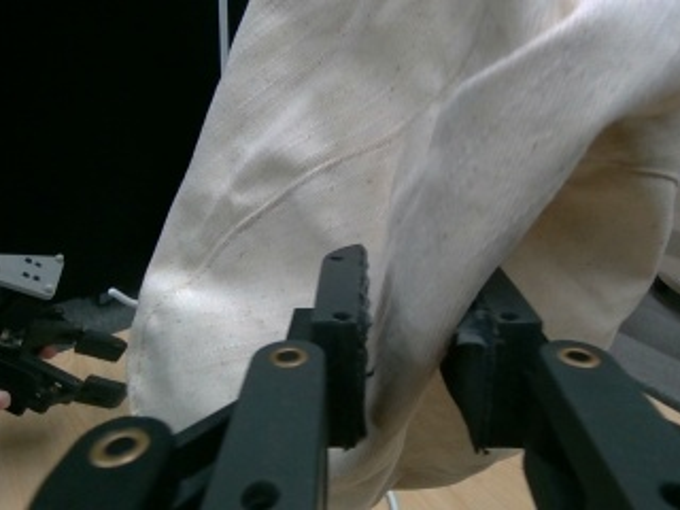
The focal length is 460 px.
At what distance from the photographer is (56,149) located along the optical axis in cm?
120.1

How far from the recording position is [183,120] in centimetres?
139.1

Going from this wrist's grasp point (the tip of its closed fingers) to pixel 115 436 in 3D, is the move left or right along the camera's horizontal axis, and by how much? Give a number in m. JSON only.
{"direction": "left", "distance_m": 0.043}

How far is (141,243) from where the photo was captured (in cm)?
147.9

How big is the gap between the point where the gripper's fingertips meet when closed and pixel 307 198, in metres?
0.061

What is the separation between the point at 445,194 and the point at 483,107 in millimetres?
18

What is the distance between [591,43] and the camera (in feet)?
0.260

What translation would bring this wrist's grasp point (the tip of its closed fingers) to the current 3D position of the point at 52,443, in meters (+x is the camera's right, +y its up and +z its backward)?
(-0.270, -0.159, -0.309)

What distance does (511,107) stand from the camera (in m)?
0.083

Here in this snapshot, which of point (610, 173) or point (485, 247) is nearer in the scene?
point (485, 247)

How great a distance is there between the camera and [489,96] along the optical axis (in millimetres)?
85

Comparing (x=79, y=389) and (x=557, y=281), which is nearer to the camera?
(x=557, y=281)

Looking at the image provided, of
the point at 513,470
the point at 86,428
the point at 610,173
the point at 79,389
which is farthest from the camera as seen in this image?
the point at 86,428

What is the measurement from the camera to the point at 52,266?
14.87 inches

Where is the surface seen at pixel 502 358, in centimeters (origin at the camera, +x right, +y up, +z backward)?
(2.7, -1.7, -7.6)

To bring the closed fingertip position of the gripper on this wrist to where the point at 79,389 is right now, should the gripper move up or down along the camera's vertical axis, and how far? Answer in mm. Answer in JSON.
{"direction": "down", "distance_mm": 97}

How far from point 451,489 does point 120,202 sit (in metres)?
1.285

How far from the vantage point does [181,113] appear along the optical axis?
1.379m

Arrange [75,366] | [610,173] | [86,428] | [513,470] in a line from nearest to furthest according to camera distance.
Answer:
1. [610,173]
2. [513,470]
3. [86,428]
4. [75,366]

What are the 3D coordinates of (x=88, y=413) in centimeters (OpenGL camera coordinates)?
(-24.1, -15.2, -45.2)

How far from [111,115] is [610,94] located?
1.384 m

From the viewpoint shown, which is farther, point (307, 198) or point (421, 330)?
point (307, 198)

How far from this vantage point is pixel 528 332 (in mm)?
75

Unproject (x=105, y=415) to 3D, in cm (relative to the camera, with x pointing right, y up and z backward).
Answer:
(-22.4, -15.4, -45.1)

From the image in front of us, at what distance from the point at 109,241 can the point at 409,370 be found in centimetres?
148.8

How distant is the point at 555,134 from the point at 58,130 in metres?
1.360

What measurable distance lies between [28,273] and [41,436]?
169 mm
